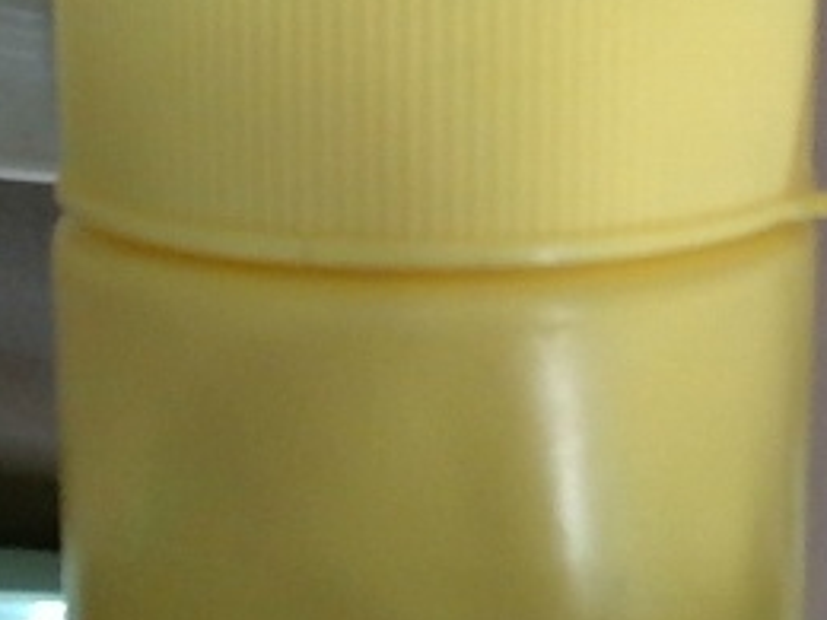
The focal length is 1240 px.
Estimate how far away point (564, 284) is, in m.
0.075
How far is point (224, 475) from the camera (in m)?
0.076
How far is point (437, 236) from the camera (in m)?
0.073
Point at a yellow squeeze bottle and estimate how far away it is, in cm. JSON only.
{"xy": [434, 243], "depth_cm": 7.3}
